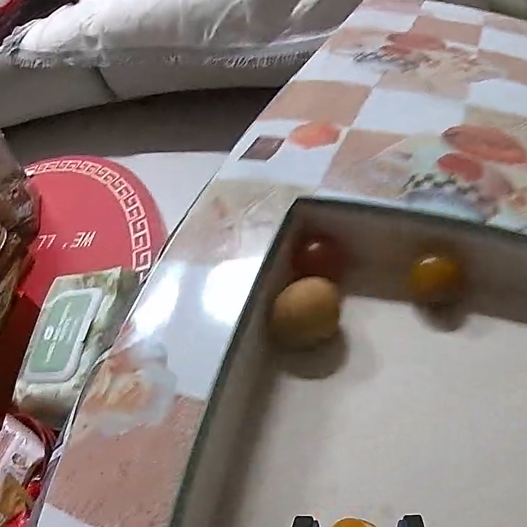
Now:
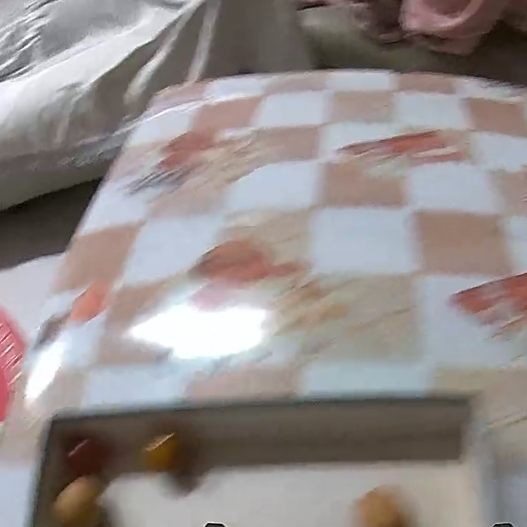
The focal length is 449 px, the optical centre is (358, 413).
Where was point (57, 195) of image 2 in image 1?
[189, 95]
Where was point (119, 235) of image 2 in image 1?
[347, 90]
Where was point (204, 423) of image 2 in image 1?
[486, 256]
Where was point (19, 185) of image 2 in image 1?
[153, 77]
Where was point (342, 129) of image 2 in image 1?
out of view
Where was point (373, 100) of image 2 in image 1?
out of view
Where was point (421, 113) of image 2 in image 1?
out of view
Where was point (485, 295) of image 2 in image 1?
out of view
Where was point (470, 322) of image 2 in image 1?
out of view
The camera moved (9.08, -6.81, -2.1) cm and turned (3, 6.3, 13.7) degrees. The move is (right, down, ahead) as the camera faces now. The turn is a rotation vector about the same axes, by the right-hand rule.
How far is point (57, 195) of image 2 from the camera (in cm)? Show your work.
In image 1: (189, 95)
Lens distortion: too large to triangulate
Depth ≈ 108.0 cm
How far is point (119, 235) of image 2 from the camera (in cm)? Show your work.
In image 1: (347, 90)
Lens distortion: too large to triangulate
Depth ≈ 28.1 cm
